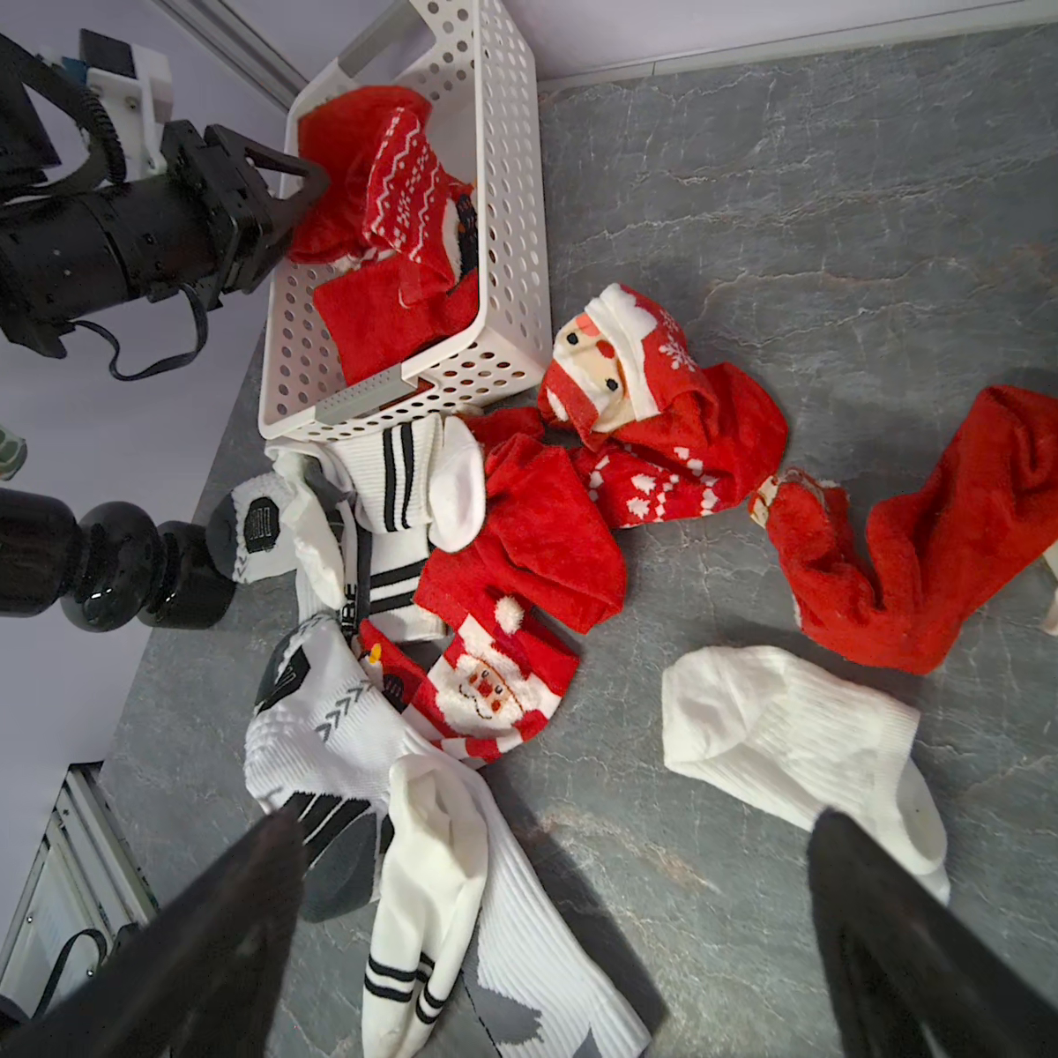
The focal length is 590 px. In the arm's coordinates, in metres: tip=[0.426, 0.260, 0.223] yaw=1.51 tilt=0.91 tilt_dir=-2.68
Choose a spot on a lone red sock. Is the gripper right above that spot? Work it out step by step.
Lone red sock: pixel (963, 531)
Spot straight below the gripper: (796, 763)
Gap right in the picture ≈ 0.070 m
Gap up in the picture ≈ 0.078 m
Picture right, in the arm's axes = (cos(yaw), sin(yaw)) = (cos(1.51), sin(1.51)) = (0.061, 0.998)
Picture up, in the arm's axes = (-sin(yaw), cos(yaw)) = (-0.998, 0.061)
Move = gap right × picture right + gap up × picture up = 0.070 × (0.061, 0.998) + 0.078 × (-0.998, 0.061) = (-0.074, 0.075) m
Target = tip + move = (0.426, 0.260) + (-0.074, 0.075) = (0.352, 0.335) m
Distance to move = √((-0.074)² + 0.075²) = 0.105 m
Lined up (within 0.02 m)? 0.105 ≥ 0.02, so no
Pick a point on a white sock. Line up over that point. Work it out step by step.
White sock: pixel (789, 733)
Spot straight below the gripper: (796, 763)
Gap right in the picture ≈ -0.002 m
Gap up in the picture ≈ 0.011 m
Picture right, in the arm's axes = (cos(yaw), sin(yaw)) = (cos(1.51), sin(1.51)) = (0.061, 0.998)
Picture up, in the arm's axes = (-sin(yaw), cos(yaw)) = (-0.998, 0.061)
Move = gap right × picture right + gap up × picture up = -0.002 × (0.061, 0.998) + 0.011 × (-0.998, 0.061) = (-0.011, -0.001) m
Target = tip + move = (0.426, 0.260) + (-0.011, -0.001) = (0.415, 0.259) m
Distance to move = √((-0.011)² + (-0.001)²) = 0.011 m
Lined up already (within 0.02 m)? 0.011 < 0.02, so yes
